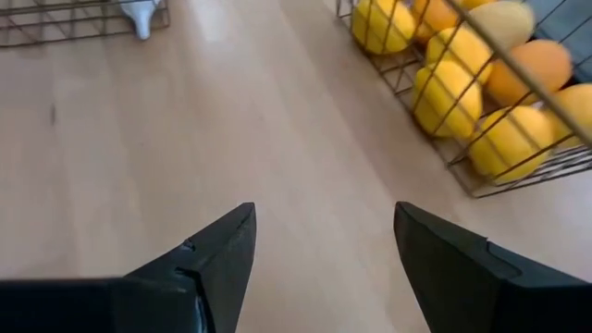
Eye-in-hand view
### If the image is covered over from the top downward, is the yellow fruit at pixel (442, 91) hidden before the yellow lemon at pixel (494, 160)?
Yes.

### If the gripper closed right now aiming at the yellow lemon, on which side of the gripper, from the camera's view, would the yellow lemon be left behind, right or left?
Right.

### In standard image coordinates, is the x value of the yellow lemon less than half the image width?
No.

